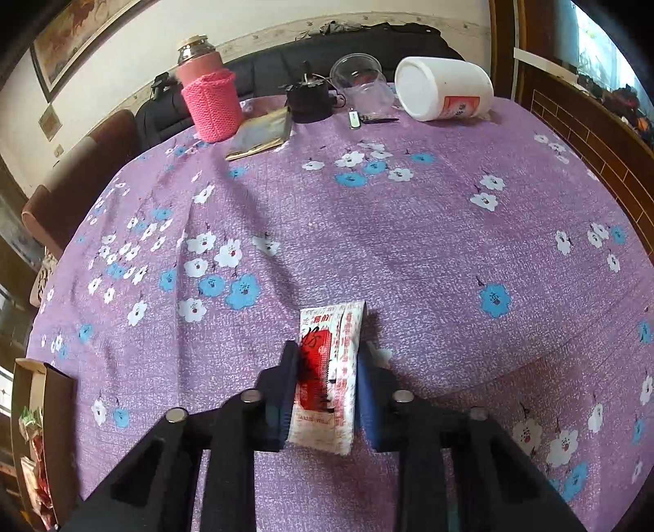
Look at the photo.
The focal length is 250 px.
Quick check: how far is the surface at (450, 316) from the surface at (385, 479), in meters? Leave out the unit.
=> 0.091
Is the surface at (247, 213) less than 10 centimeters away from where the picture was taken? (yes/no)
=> no
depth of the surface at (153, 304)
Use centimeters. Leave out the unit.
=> 16.6
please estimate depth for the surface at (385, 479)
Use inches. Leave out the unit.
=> 3.5
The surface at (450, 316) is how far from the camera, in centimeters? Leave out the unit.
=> 12.4
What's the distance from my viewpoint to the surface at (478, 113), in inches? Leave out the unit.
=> 8.5
